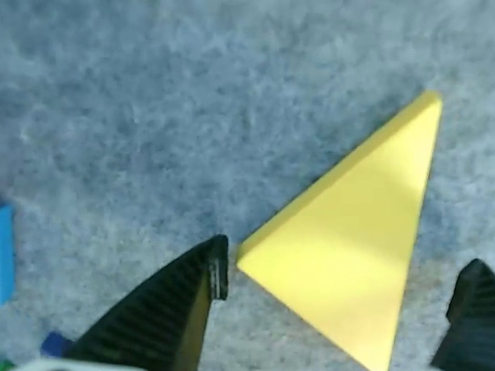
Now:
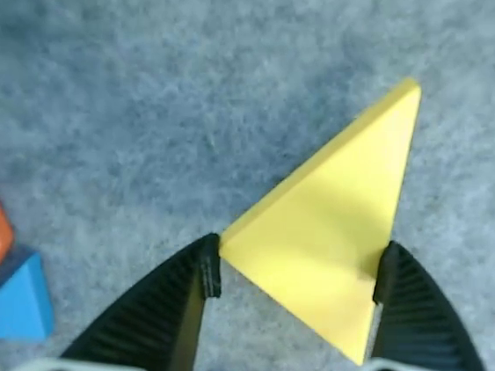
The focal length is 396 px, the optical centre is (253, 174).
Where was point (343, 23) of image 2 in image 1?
[443, 11]
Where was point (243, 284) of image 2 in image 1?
[244, 284]
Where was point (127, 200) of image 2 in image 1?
[132, 165]
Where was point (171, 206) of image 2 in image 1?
[183, 182]
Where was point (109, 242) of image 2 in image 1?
[99, 209]
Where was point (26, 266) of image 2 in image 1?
out of view
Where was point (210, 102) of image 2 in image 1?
[260, 72]
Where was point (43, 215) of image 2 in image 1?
[26, 163]
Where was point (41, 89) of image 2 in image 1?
[56, 9]
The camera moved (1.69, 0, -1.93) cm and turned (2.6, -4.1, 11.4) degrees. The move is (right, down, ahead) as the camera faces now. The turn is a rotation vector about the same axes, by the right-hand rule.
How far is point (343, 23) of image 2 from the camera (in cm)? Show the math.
In image 1: (443, 11)
Lens distortion: small
Without the rotation = (443, 11) rotated by (-2.6, 4.1, -11.4) degrees = (439, -11)
Shift in x = 439 − 343 = 96 px
Pixels from centre = 439 − 253 = 186 px
Depth = (focal length × move right − pixels from centre × move ahead) ÷ shift = (396 × 1.69 − 186 × (-1.93)) ÷ 96 = (669.24 − (-358.98)) ÷ 96 = 1028.22 ÷ 96 = 10.7 cm
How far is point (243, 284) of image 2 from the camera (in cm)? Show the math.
In image 1: (244, 284)
Lens distortion: small
Without the rotation = (244, 284) rotated by (-2.6, 4.1, -11.4) degrees = (296, 301)
Shift in x = 296 − 243 = 53 px
Pixels from centre = 296 − 253 = 43 px
Depth = (focal length × move right − pixels from centre × move ahead) ÷ shift = (396 × 1.69 − 43 × (-1.93)) ÷ 53 = (669.24 − (-82.99)) ÷ 53 = 752.23 ÷ 53 = 14.2 cm
